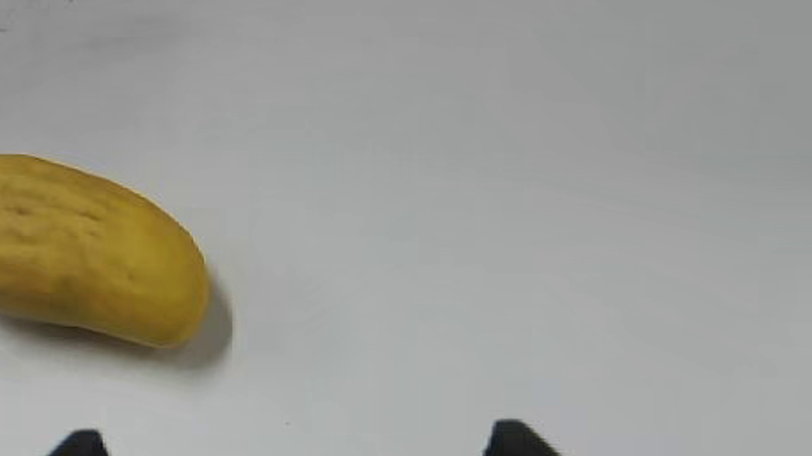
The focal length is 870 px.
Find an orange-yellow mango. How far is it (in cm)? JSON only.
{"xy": [68, 249], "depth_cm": 30.8}
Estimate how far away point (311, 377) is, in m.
0.337
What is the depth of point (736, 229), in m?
0.368
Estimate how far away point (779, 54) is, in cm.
41.2
